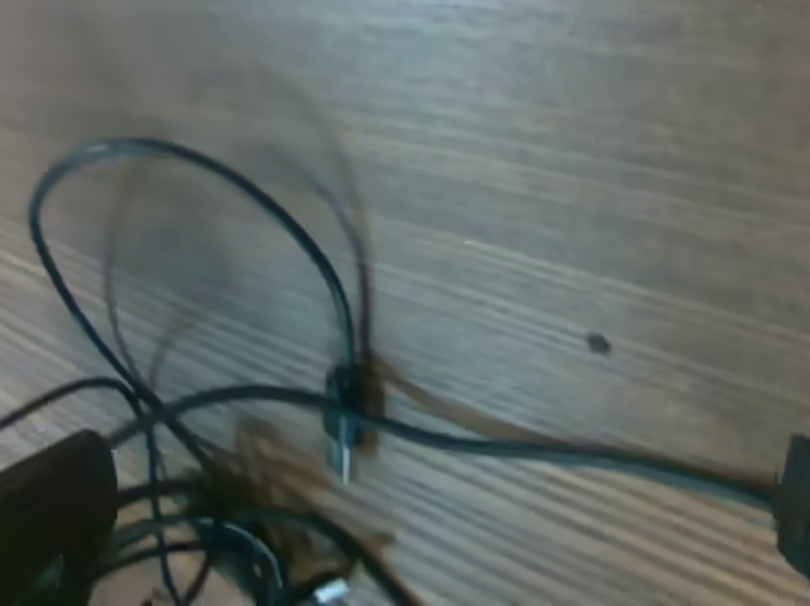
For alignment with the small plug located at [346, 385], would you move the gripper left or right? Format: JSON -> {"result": "left"}
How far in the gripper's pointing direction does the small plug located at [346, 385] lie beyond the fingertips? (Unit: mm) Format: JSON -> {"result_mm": 87}
